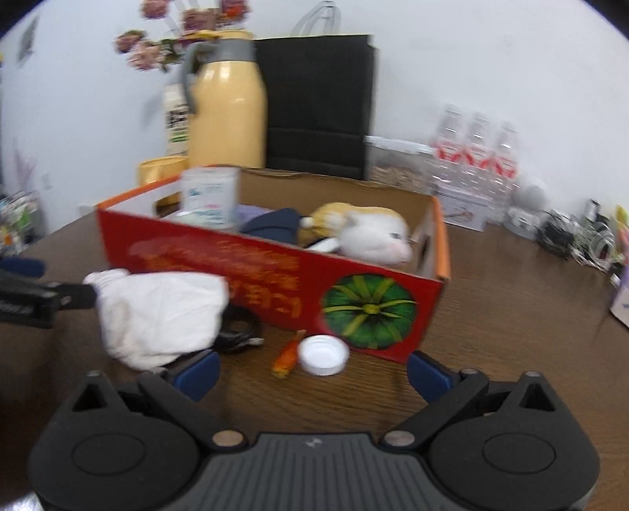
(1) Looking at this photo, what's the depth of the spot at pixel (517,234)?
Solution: It's roughly 503 millimeters from the lens.
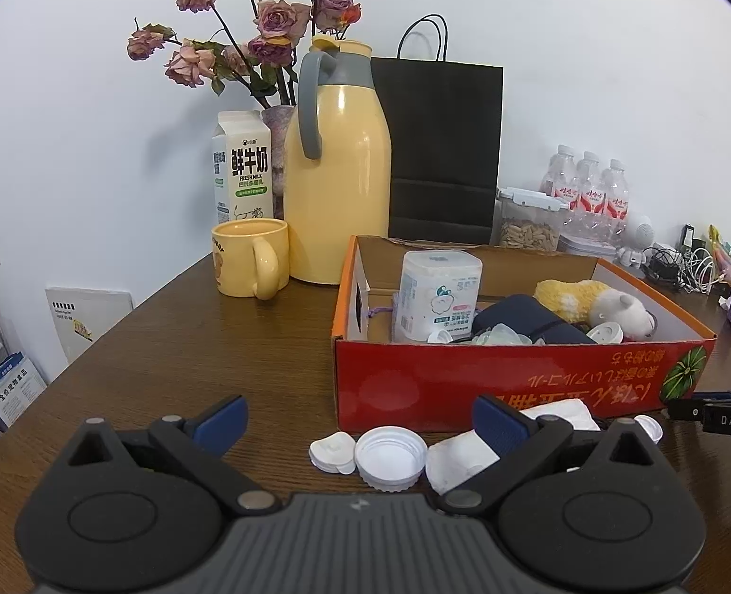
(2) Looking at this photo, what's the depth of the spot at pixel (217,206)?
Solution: It's roughly 518 millimeters from the lens.
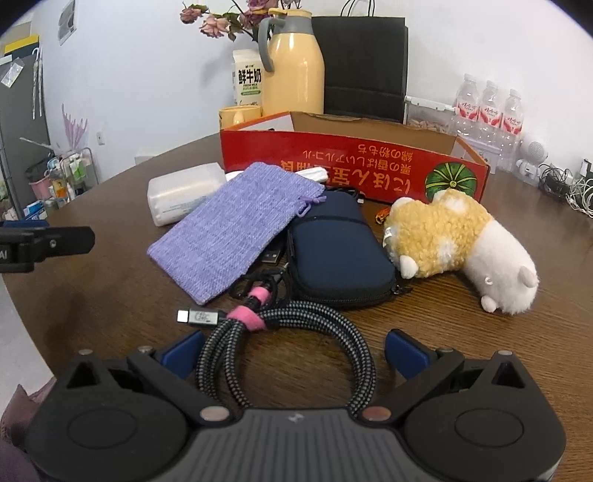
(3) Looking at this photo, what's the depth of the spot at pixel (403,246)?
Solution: It's roughly 178 millimeters from the lens.
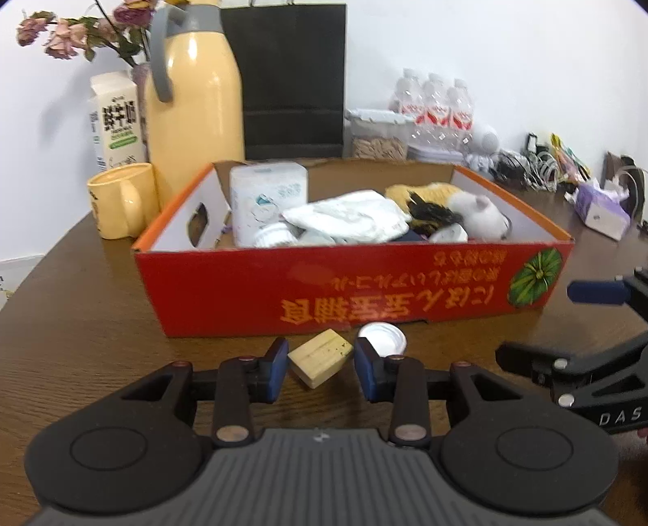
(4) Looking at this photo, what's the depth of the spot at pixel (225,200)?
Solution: It's roughly 364 millimeters from the lens.
